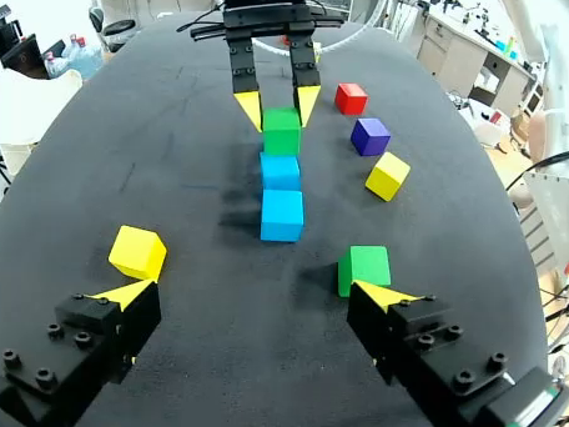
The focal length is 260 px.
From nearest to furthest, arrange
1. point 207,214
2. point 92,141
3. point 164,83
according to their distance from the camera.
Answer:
point 207,214 → point 92,141 → point 164,83

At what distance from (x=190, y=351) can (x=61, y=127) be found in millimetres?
340

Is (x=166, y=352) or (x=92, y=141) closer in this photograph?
(x=166, y=352)

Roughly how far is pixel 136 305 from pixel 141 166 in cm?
20.1

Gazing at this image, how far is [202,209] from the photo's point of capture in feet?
0.731

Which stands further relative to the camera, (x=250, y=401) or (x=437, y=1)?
(x=437, y=1)

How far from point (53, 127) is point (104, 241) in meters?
0.236

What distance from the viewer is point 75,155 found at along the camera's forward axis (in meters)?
0.234

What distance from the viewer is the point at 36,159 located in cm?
22.2

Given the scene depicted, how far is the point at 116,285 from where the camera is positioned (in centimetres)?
17.3

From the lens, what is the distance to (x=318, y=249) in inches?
8.53

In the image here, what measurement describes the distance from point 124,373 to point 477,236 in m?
0.328

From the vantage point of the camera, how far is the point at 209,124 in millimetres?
284

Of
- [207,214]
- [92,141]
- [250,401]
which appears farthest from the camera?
[92,141]

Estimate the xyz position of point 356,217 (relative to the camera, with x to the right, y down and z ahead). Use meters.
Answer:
(0.066, 0.005, 0.237)

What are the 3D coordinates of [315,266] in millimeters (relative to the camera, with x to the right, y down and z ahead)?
(25, 43, 208)

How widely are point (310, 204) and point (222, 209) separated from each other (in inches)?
3.10

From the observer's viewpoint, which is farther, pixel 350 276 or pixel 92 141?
pixel 92 141

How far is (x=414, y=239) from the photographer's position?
23.2 centimetres

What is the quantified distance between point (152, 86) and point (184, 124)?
0.118 metres

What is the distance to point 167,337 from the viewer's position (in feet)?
0.530

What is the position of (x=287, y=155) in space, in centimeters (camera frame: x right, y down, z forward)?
(0.3, -5.1, 22.8)

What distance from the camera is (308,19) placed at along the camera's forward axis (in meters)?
0.182
